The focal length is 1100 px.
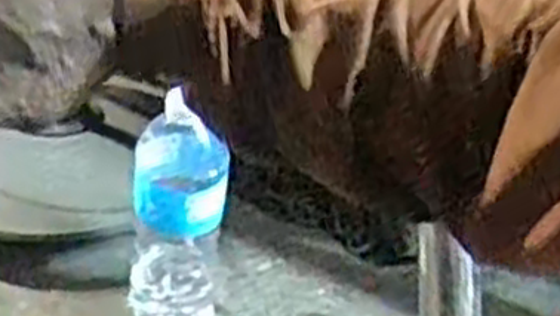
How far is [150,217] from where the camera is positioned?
91.9cm

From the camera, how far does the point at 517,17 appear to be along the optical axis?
0.488m

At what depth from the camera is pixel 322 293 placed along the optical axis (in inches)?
43.13

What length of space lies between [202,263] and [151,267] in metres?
0.048

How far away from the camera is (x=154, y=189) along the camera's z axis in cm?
91.2

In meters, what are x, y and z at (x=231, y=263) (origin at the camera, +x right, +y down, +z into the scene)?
(-0.048, 0.105, 1.092)

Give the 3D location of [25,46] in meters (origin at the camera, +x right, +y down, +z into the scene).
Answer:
(-0.107, -0.047, 0.459)

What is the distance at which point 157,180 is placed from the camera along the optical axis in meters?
0.934

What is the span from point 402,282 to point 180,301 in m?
0.238

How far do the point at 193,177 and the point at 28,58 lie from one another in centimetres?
46.5

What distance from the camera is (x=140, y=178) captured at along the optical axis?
93.9 cm

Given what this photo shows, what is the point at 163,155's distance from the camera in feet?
3.051

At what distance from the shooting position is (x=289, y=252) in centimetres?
111.7

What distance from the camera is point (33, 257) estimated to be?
1.054 meters

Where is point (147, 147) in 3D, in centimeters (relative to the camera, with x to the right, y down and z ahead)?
(-11.3, -0.9, 93.1)
